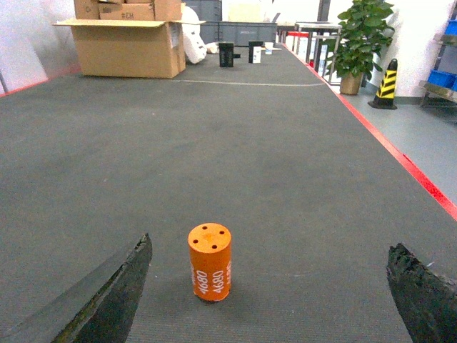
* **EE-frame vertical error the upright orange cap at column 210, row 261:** down by 0.148 metres
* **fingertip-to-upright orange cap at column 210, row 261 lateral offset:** left by 0.035 metres
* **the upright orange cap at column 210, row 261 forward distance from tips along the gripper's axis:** 0.130 metres
